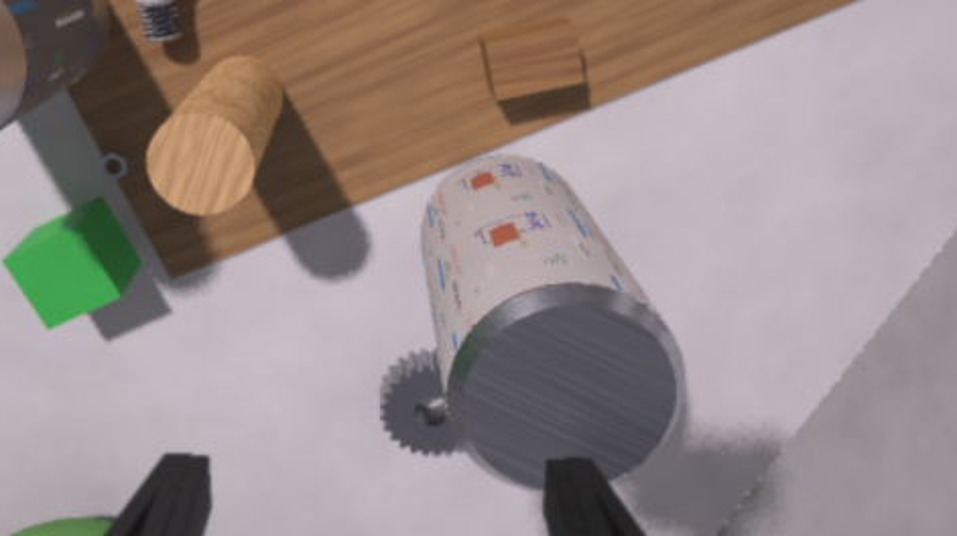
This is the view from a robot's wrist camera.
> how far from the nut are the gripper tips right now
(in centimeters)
25.4 centimetres
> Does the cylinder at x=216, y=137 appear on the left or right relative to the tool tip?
Left
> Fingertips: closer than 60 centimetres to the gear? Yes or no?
Yes
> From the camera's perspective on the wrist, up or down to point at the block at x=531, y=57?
Up
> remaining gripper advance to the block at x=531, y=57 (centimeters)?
21.1 centimetres
